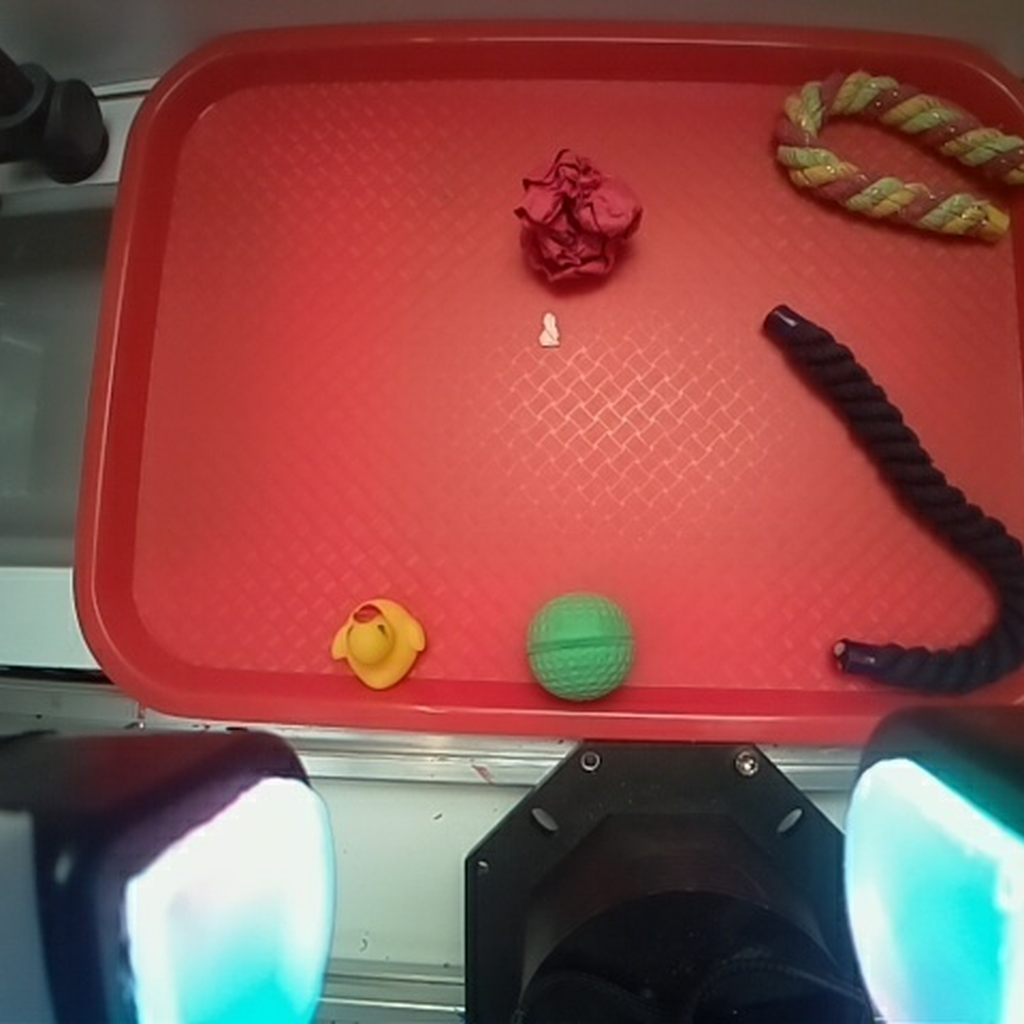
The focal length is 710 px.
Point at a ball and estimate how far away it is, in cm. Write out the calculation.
Position in the image: (579, 647)
Endpoints: (528, 648), (632, 648)
Apparent size = 632 − 528 = 104 px
Real size ≈ 3.9 cm
Distance = focal length × real size ÷ apparent size = 710 × 3.9 ÷ 104 = 26.6 cm
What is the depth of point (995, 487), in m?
0.291
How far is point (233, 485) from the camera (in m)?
0.299
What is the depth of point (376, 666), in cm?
27.6
